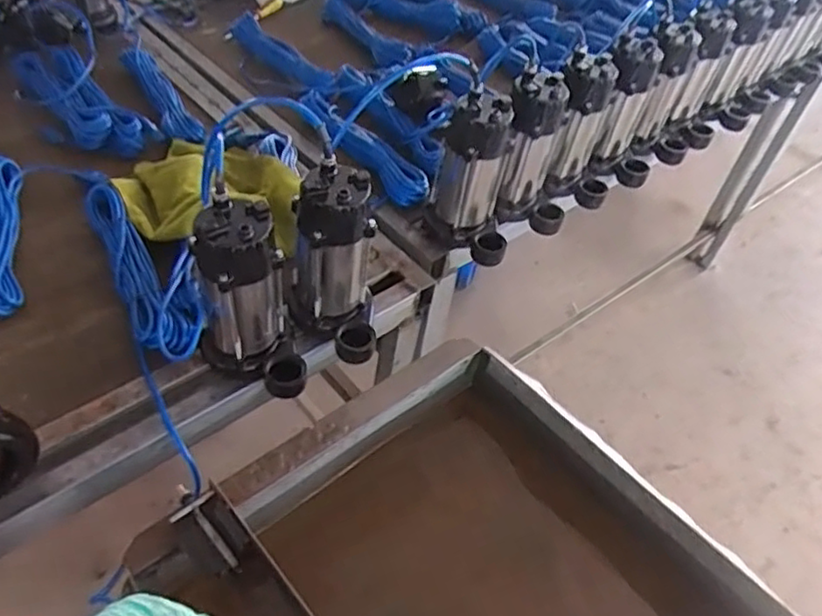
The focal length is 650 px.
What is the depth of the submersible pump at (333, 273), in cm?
87.0
